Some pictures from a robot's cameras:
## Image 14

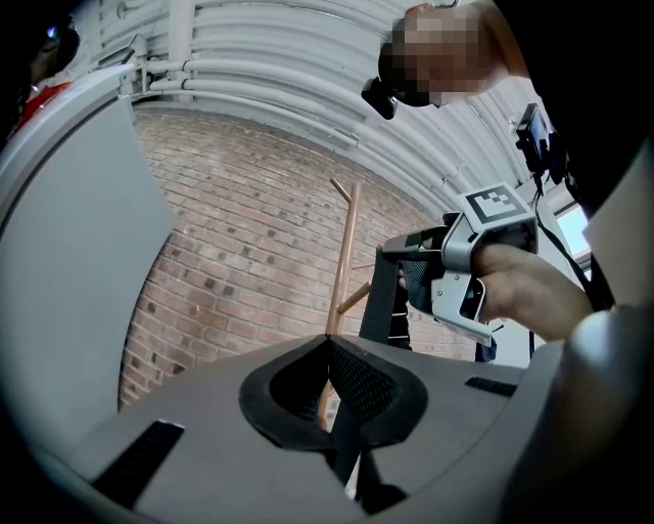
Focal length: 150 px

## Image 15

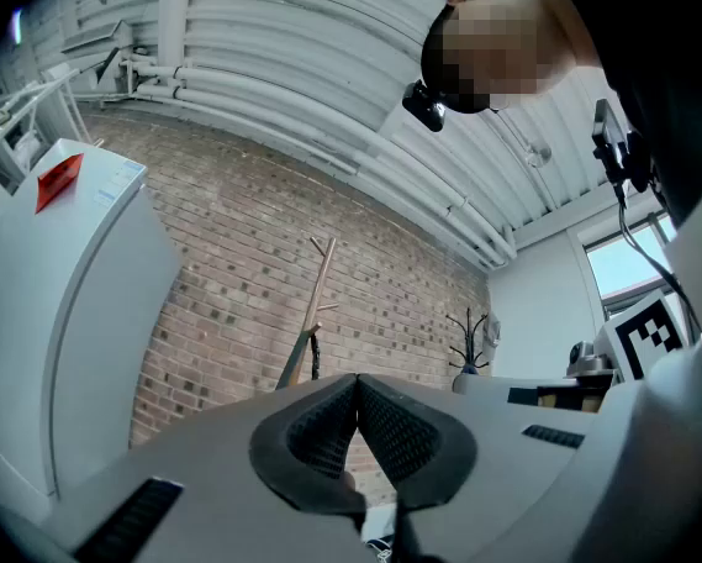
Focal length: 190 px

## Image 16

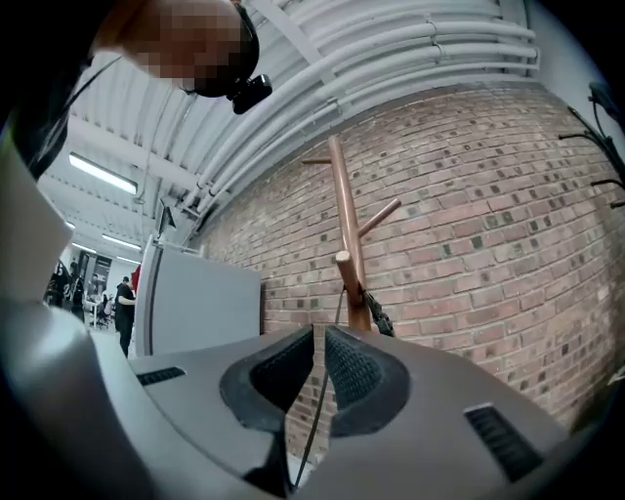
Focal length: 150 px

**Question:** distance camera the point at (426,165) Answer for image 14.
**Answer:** Around 42.5 inches

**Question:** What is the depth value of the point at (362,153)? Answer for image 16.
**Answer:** Around 28.1 inches

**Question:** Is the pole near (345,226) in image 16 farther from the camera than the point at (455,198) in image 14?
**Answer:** No

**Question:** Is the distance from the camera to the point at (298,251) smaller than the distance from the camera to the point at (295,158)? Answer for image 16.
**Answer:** Yes

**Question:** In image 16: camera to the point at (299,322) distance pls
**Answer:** Around 25.1 inches

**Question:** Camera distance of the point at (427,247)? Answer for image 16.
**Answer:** Around 17.1 inches

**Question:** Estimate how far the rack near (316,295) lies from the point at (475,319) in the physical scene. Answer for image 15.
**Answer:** Around 67.8 inches

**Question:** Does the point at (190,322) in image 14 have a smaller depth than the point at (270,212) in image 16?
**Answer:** Yes

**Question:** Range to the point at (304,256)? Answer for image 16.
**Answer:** Around 28.7 inches

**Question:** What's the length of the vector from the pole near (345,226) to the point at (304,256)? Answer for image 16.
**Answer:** Around 19.7 inches

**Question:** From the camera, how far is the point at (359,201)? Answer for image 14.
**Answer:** Around 17.5 inches

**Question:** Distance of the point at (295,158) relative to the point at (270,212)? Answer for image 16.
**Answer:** Around 19.9 inches

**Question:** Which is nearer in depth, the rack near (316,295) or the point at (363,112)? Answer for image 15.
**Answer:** The rack near (316,295)

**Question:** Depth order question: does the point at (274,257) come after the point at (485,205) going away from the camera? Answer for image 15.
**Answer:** No

